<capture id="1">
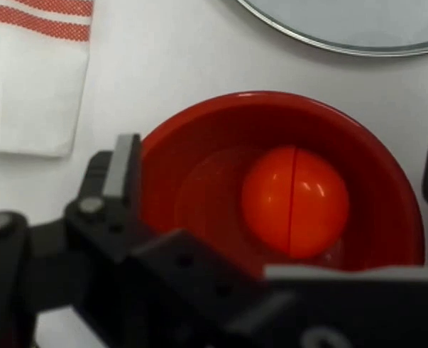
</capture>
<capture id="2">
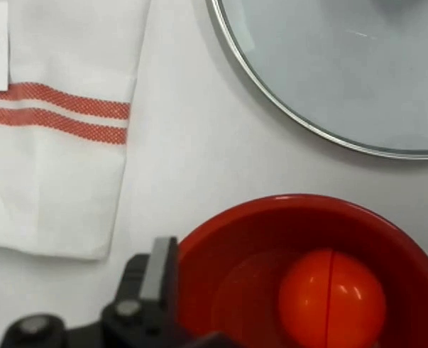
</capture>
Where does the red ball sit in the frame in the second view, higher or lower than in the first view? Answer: lower
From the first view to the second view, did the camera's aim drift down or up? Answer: up
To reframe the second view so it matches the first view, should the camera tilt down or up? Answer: down
